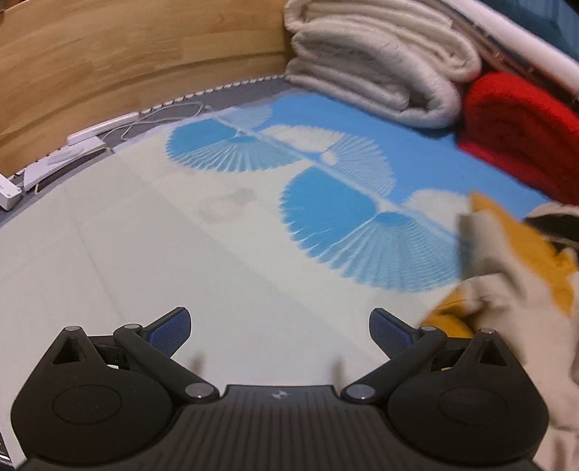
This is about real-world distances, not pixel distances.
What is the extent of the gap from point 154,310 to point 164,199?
0.179 metres

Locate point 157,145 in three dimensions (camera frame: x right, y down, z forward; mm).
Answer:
(-253, -176, 474)

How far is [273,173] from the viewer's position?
1.363 feet

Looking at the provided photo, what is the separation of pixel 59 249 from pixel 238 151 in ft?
1.083

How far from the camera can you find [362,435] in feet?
0.145

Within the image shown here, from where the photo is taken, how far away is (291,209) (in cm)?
35.4

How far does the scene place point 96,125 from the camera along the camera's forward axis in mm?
526

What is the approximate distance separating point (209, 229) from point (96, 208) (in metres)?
0.195

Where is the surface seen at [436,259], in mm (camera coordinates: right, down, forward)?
(181, 28, 306)

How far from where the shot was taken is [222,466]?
0.035 metres

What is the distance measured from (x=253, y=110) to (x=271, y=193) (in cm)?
35.3

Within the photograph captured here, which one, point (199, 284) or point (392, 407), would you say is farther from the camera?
point (199, 284)

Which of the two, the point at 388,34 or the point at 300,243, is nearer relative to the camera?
the point at 300,243

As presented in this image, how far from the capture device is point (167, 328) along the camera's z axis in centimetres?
10.9

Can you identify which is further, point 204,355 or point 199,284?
point 199,284

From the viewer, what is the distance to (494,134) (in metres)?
0.510

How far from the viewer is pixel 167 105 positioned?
2.114ft

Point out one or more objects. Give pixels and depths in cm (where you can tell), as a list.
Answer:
- red blanket [526, 134]
- wooden headboard [105, 67]: 46.7 cm
- bed sheet [150, 263]: 27.6 cm
